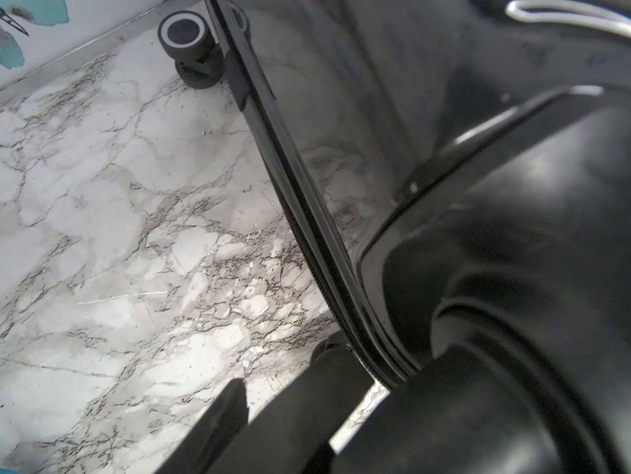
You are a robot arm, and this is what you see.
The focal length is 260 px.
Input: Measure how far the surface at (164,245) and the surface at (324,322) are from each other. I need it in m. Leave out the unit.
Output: 0.199
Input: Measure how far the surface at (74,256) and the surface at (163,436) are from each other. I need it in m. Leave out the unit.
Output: 0.204
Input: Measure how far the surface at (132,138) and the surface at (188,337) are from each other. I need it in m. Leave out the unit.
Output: 0.225
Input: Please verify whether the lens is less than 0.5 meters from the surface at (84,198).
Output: yep
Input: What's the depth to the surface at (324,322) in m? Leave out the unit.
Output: 0.304
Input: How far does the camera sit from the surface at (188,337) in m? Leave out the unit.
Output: 0.294
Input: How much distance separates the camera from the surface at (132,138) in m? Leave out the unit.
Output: 0.320
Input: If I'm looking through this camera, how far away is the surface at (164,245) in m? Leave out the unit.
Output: 0.306
